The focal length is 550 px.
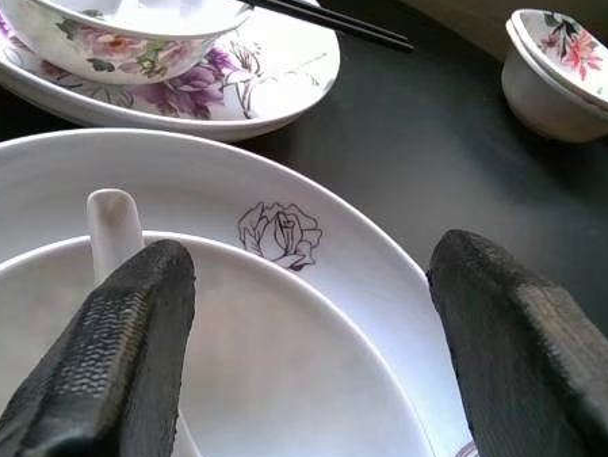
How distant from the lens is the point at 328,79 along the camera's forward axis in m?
0.288

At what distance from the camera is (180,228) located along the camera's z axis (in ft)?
0.664

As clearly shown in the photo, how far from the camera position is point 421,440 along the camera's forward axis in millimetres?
149

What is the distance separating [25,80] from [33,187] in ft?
0.148

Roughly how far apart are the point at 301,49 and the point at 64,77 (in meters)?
0.135

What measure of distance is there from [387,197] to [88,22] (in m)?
0.174

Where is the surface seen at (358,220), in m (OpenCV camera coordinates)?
(0.020, -0.003, 0.216)

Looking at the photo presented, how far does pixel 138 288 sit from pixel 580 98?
0.403 m

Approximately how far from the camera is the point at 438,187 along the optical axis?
33.1 cm

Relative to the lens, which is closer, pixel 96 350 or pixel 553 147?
pixel 96 350

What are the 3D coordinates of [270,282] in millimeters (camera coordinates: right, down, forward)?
(-10, 16, 158)

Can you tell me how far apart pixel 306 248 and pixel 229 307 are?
0.060 metres

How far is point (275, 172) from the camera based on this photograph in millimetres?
216

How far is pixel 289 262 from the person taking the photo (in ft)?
0.689

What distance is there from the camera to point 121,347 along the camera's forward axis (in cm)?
6.2

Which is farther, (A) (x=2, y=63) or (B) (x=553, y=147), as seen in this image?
(B) (x=553, y=147)

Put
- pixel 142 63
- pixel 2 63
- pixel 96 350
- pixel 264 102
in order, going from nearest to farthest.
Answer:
pixel 96 350 → pixel 2 63 → pixel 142 63 → pixel 264 102

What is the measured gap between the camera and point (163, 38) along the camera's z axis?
209 millimetres

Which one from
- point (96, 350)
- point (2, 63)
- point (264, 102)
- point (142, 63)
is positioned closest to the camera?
point (96, 350)

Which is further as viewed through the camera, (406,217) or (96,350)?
(406,217)

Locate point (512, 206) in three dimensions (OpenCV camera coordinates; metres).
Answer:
(0.132, -0.014, 0.357)

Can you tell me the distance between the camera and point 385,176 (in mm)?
311
